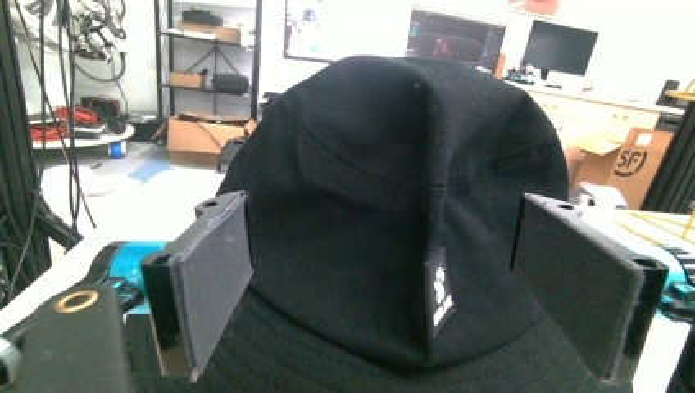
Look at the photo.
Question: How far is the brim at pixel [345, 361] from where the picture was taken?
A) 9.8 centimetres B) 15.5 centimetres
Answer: B

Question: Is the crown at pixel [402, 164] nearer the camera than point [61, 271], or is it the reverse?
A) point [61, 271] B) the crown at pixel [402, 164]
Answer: B

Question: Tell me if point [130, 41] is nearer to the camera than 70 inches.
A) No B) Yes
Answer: A

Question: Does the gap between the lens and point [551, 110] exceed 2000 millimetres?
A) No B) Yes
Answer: B

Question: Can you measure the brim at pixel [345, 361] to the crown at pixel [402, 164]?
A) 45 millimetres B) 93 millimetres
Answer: B

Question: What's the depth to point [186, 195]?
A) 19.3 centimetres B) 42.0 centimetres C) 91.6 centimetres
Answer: B

